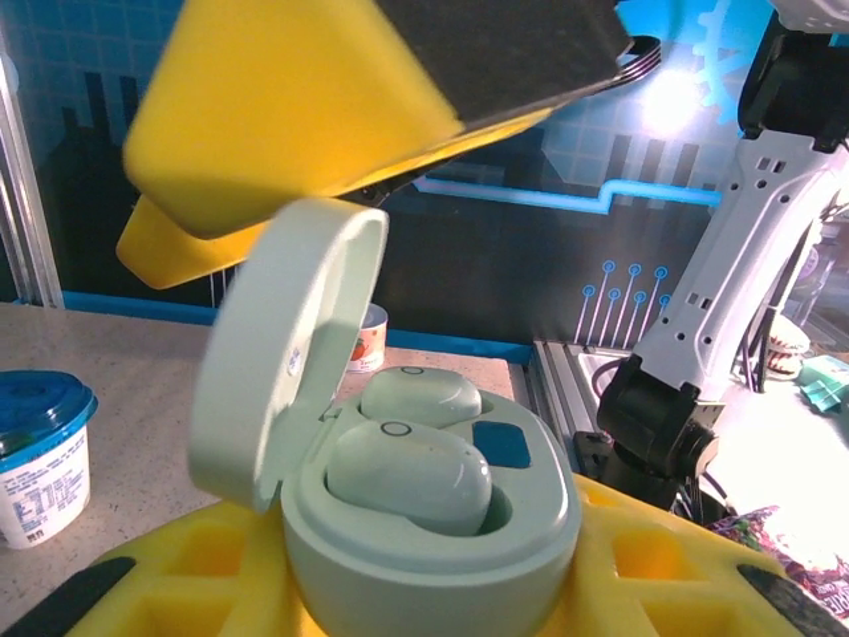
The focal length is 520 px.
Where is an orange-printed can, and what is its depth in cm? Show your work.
Location: (369, 351)
Edge pixels: (362, 371), (384, 310)
Size in pixels = √((384 − 362)² + (371 − 310)²) = 65 px
Real size ≈ 8.0 cm
Distance = focal length × real size ÷ size in pixels = 520 × 8.0 ÷ 65 = 64.0 cm
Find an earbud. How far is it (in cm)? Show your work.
Location: (417, 471)
Edge pixels: (335, 446), (489, 498)
Size in pixels = √((489 − 335)² + (498 − 446)²) = 163 px
Real size ≈ 2.0 cm
Distance = focal length × real size ÷ size in pixels = 520 × 2.0 ÷ 163 = 6.4 cm
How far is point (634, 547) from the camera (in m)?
0.066
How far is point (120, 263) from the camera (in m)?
0.742
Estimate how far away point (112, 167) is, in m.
0.680
